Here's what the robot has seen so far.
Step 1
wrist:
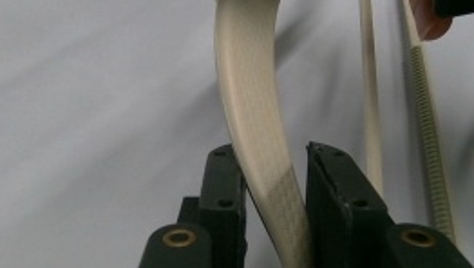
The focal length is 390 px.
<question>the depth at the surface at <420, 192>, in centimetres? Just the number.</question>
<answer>16.4</answer>
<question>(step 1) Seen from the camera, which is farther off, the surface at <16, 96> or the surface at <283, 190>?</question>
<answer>surface at <16, 96></answer>
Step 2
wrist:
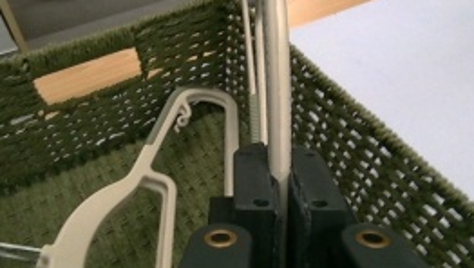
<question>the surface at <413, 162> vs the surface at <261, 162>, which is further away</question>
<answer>surface at <413, 162></answer>
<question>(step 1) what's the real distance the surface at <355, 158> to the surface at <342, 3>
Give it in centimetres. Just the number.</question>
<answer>10.0</answer>
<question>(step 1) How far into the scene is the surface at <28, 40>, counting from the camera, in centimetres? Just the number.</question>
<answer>14.4</answer>
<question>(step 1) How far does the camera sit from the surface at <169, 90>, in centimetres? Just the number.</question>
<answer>15.3</answer>
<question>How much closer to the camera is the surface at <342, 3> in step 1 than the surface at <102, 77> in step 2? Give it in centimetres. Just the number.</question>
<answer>24.1</answer>
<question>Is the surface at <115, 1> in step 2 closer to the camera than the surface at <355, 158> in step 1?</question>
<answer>No.</answer>
